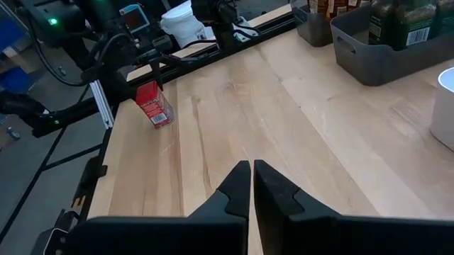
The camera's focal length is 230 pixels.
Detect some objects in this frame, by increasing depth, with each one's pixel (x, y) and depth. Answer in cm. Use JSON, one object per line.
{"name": "brown bottle", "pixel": [415, 19], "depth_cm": 35.2}
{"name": "gray plastic bin", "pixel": [372, 65], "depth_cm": 36.3}
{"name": "brown bottle", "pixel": [382, 15], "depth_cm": 39.1}
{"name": "gray plastic bin", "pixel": [314, 28], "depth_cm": 51.1}

